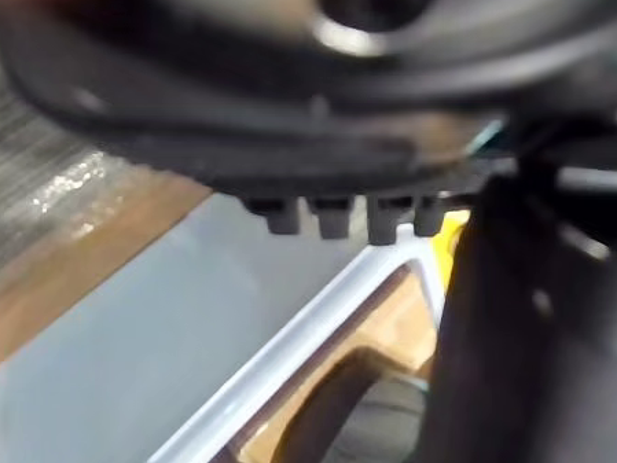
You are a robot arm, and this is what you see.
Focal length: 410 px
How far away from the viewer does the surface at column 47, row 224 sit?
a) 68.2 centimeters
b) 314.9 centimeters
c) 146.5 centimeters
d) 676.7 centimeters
a
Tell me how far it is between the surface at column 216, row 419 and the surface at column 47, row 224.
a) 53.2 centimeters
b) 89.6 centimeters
a
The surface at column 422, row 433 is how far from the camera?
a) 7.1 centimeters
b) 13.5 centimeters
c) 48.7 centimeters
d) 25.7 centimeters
a
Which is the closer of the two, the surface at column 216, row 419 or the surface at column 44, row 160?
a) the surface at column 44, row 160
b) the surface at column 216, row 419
b
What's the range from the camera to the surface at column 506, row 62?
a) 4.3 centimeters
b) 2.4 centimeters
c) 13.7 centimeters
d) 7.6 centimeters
a
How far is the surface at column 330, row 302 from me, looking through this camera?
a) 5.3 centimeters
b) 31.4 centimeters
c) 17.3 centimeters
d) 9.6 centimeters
b
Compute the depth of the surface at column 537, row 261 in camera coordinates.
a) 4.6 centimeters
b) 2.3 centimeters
a
